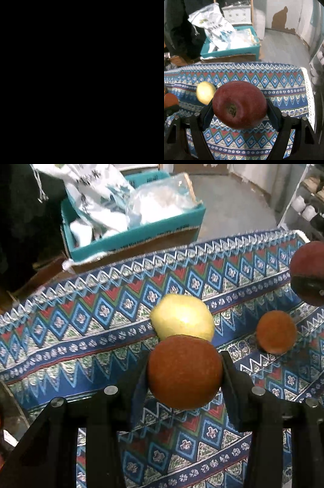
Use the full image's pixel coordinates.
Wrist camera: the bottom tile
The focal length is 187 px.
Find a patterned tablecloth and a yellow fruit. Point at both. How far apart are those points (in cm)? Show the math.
Patterned tablecloth: pixel (63, 333), depth ≈ 21.2 cm
Yellow fruit: pixel (183, 319), depth ≈ 20.6 cm
Gap across the image ≈ 16.3 cm
Depth gap = 21.2 - 20.6 = 0.6 cm
Straight-line distance = √(gap across the image² + depth gap²) = √(16.3² + 0.6²) = 16.3 cm
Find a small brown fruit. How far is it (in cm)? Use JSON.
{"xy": [276, 331], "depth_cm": 22.7}
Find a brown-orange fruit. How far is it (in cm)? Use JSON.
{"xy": [184, 370], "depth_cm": 8.7}
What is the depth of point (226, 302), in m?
0.291
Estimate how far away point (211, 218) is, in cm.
100.6
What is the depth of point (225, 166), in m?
1.358
